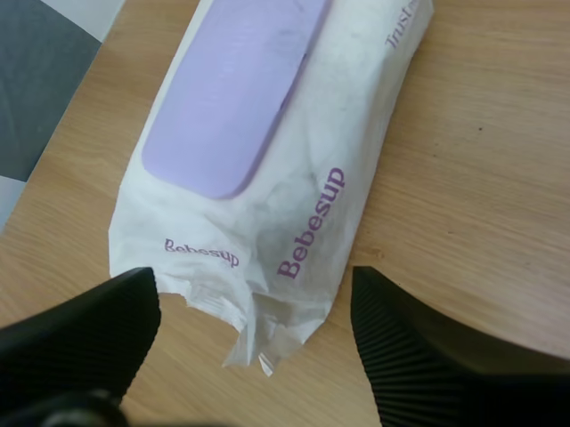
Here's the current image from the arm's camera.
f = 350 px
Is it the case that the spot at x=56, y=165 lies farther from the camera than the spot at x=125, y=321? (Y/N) Y
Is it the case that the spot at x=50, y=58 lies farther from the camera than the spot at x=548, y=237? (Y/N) Y
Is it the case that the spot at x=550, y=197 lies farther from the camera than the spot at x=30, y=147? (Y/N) N
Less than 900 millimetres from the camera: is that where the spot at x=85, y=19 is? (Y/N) Y
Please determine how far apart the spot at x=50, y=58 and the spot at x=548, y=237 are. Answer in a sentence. In the real scene, the spot at x=50, y=58 and the spot at x=548, y=237 are separated by 459 millimetres, point to point.
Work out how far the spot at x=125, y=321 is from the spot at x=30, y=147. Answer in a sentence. Between the spot at x=125, y=321 and the spot at x=30, y=147, the distance is 400 millimetres.
